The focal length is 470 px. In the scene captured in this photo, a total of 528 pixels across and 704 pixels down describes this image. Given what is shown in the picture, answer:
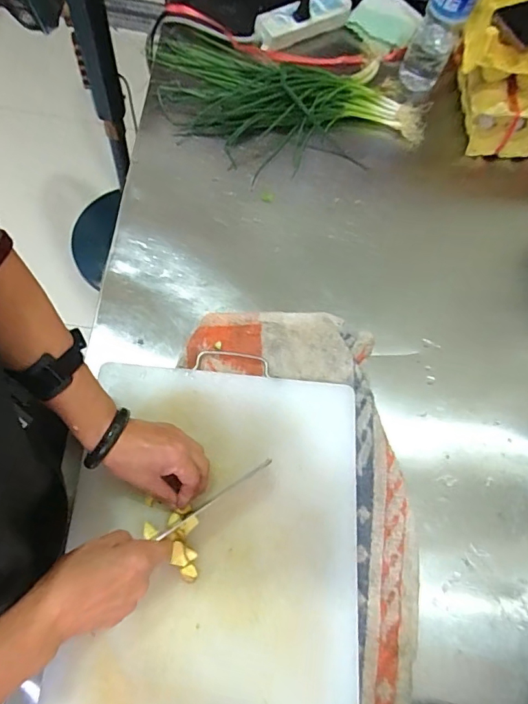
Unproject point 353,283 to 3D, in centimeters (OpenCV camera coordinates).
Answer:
(12.6, -9.6, 67.8)

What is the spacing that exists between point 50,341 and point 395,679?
495 millimetres

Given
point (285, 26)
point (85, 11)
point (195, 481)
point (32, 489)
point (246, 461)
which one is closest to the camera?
point (32, 489)

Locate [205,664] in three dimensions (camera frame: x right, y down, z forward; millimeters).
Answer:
(-61, 321, 461)

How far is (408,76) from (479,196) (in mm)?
234

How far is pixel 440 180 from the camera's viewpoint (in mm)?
800

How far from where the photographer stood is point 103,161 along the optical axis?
1.762m

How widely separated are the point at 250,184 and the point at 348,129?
0.200m

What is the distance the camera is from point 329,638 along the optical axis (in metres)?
0.485

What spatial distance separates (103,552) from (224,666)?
192 mm

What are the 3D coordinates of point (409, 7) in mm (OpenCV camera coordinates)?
(260, -618, 886)

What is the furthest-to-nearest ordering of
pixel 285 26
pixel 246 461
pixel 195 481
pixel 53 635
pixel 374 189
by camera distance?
pixel 285 26 > pixel 374 189 > pixel 246 461 > pixel 195 481 > pixel 53 635

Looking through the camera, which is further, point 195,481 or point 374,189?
point 374,189

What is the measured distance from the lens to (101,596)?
1.205ft

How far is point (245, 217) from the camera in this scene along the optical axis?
27.72 inches

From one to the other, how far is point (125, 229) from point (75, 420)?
34.3 centimetres

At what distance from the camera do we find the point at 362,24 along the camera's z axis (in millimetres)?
861

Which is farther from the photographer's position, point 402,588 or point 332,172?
point 332,172

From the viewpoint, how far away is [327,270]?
67.9cm

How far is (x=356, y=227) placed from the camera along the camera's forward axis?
711 millimetres

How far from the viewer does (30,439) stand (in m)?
0.334

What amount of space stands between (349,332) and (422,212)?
0.276 m

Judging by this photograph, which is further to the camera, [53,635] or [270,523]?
[270,523]
